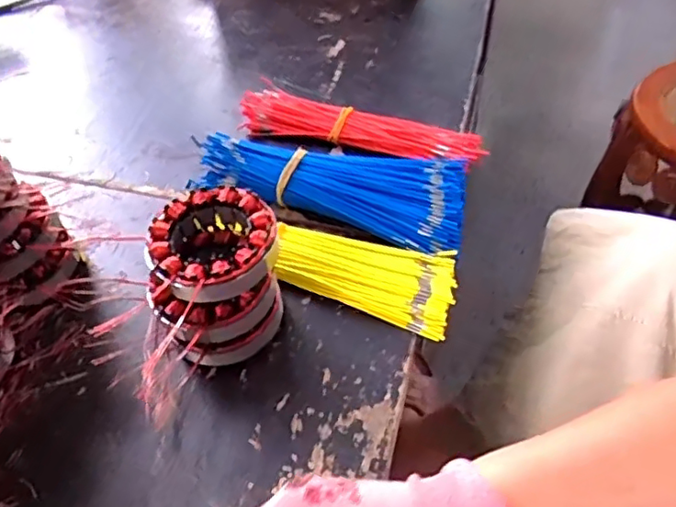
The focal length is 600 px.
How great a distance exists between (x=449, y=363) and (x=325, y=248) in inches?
25.08

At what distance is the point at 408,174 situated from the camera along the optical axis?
526 millimetres

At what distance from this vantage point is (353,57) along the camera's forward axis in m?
0.710

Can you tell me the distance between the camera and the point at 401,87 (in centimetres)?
67.8

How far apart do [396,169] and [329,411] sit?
0.732 feet

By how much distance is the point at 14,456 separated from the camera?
0.408m

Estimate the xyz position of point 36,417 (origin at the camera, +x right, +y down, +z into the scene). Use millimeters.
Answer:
(-215, 117, 428)

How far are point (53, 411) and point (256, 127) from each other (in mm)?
328

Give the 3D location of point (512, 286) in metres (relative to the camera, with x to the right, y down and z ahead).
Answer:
(0.396, 0.074, 1.368)

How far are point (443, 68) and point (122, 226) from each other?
15.92 inches

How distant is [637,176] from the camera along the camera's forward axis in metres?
0.892

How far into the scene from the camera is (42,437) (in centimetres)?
41.9

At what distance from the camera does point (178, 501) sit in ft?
1.264

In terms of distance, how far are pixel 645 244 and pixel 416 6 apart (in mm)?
435

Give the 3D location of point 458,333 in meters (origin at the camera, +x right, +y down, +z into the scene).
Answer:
(0.218, 0.145, 1.085)

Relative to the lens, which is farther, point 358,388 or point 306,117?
point 306,117

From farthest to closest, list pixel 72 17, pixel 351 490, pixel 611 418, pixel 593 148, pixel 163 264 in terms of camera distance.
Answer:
pixel 593 148 > pixel 72 17 > pixel 163 264 > pixel 611 418 > pixel 351 490

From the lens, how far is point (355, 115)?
0.592m

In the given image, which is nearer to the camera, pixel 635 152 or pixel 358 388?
pixel 358 388

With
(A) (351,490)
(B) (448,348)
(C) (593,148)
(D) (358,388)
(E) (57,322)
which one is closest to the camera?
(A) (351,490)

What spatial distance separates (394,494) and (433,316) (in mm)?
169

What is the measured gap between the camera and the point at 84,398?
435mm

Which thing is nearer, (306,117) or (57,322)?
(57,322)
